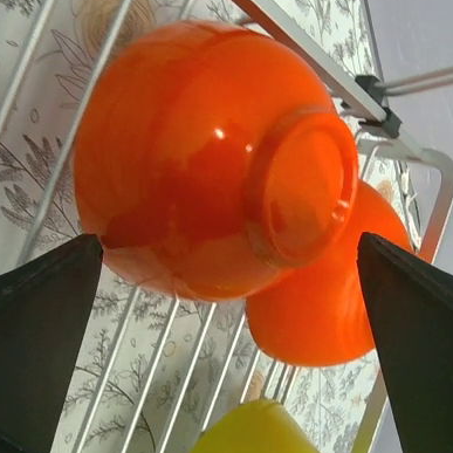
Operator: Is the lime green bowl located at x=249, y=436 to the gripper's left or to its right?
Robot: The answer is right.
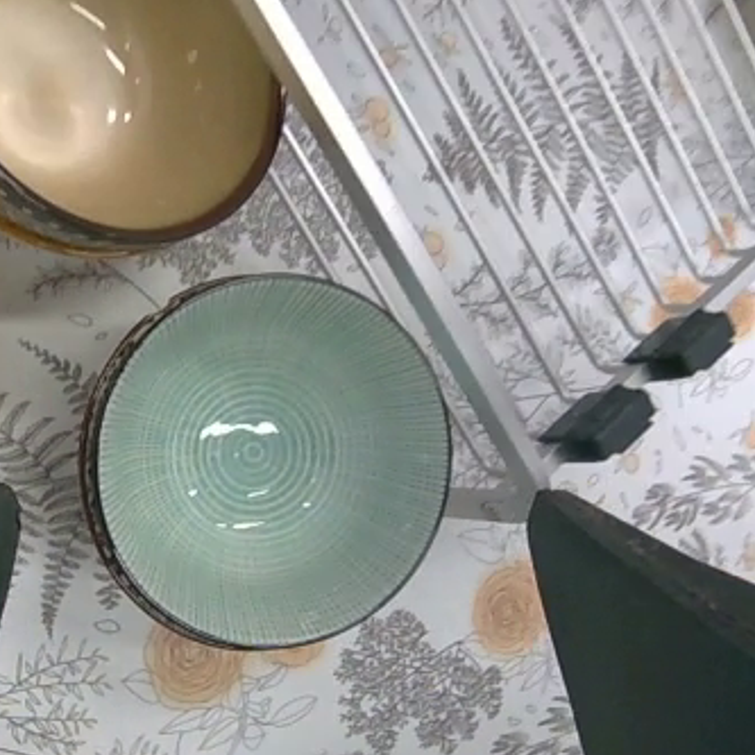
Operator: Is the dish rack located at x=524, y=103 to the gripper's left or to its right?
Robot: The answer is right.
